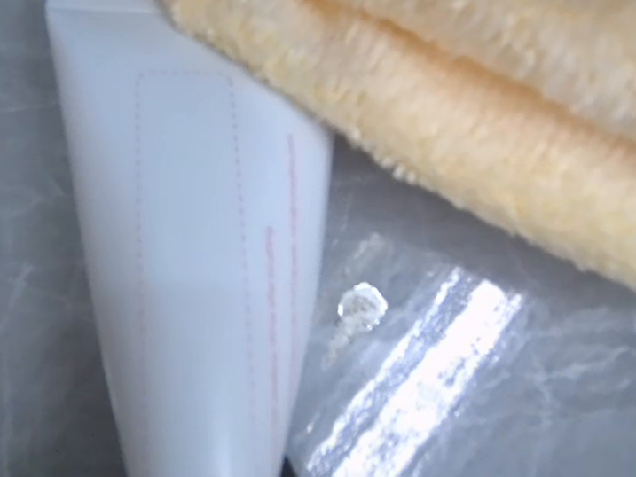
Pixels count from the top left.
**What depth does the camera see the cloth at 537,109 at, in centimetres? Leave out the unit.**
8.7

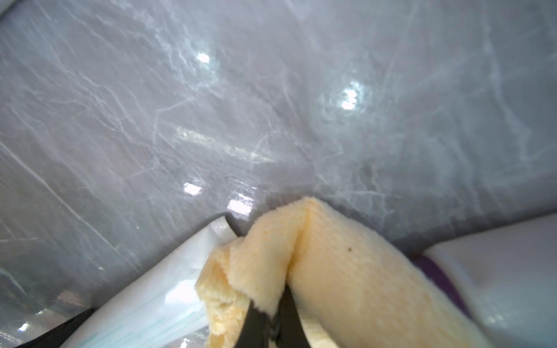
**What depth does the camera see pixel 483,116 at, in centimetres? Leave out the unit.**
6.5

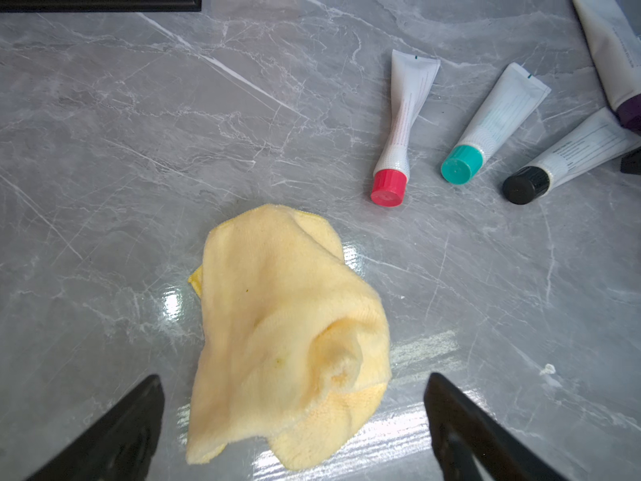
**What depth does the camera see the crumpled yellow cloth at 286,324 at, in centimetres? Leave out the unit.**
17.0

